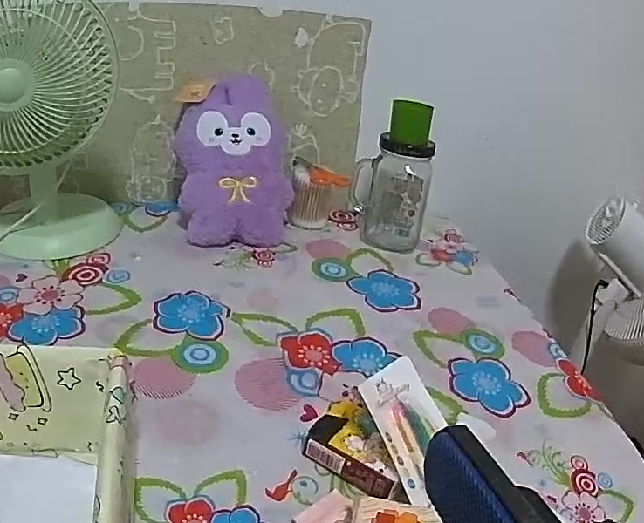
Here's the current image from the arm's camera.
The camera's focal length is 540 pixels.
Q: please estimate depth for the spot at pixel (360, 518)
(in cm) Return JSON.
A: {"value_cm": 28.3}
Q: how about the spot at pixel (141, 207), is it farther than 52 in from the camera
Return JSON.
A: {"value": false}
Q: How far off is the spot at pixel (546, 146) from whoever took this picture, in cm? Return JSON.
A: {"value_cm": 84.2}
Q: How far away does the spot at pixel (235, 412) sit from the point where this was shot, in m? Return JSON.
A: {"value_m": 0.394}
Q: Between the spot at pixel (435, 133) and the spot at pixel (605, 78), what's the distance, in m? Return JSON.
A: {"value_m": 0.355}
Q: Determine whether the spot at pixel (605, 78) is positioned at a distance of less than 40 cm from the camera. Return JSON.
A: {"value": false}
